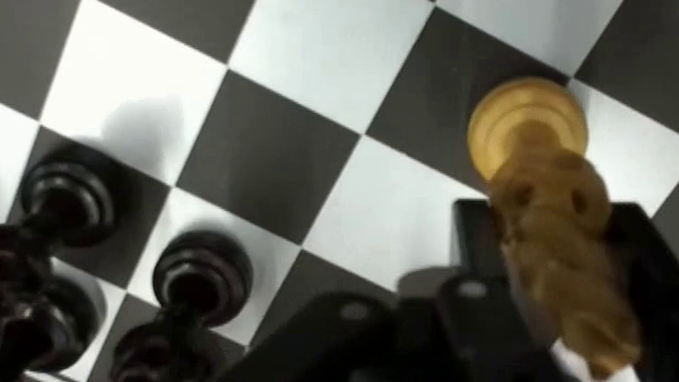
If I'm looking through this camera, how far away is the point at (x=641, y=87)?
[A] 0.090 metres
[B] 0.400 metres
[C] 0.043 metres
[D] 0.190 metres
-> D
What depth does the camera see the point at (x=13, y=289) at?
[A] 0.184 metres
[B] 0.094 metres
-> A
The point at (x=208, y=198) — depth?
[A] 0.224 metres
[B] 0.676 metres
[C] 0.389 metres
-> A
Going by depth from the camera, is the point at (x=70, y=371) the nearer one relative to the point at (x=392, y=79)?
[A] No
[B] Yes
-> A
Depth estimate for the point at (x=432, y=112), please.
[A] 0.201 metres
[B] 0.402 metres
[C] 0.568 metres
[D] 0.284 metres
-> A
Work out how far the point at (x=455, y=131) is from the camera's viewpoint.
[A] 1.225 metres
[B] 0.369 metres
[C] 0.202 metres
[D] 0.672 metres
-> C
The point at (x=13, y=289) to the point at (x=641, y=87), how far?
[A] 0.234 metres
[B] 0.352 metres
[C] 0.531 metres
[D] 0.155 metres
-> D
